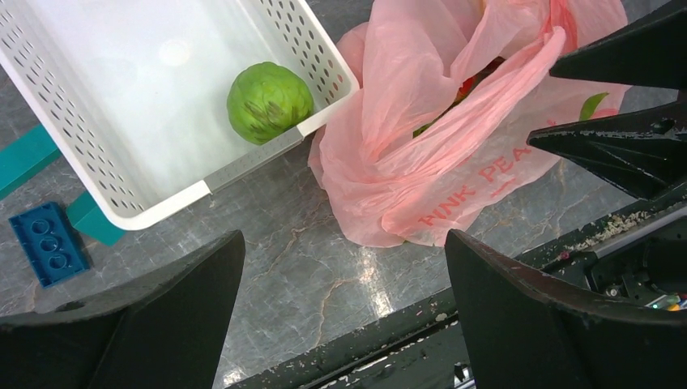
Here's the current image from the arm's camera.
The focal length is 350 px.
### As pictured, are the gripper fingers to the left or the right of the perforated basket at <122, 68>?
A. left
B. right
B.

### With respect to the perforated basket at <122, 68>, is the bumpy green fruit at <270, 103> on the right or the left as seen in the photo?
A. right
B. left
A.

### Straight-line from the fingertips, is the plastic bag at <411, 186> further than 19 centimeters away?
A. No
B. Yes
A.

